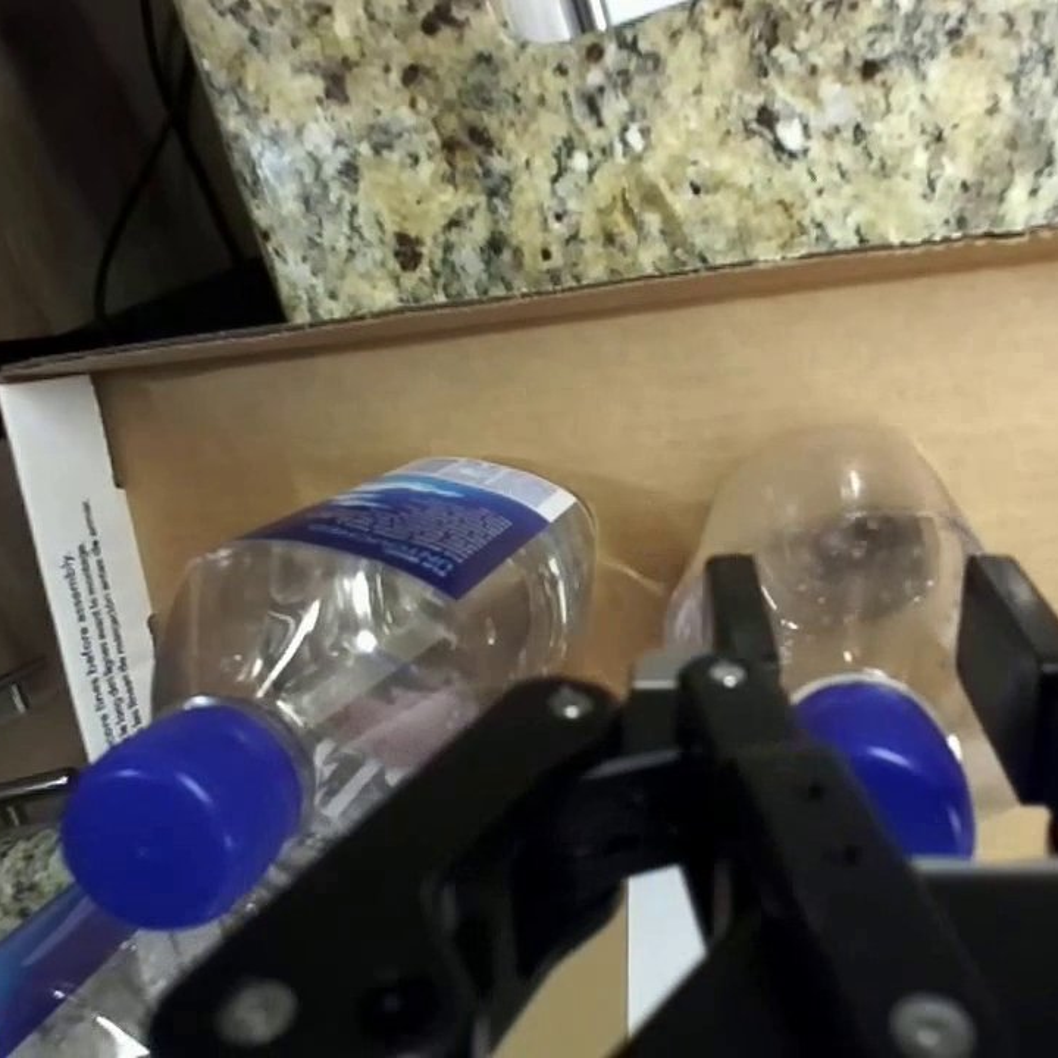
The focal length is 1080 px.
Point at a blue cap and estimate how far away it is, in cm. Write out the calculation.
Pixel: (180, 820)
Opposite edges: (123, 740), (243, 894)
Span in pixels = sqrt((243 - 123)^2 + (894 - 740)^2) = 195 px
Physical span: about 2.9 cm
Distance from the camera = focal length * physical span / span in pixels = 1080 * 2.9 / 195 = 16.1 cm
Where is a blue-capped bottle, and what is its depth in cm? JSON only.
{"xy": [356, 622], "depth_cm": 20.0}
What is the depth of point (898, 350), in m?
0.307
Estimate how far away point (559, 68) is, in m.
0.305
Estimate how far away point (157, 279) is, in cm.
124.3
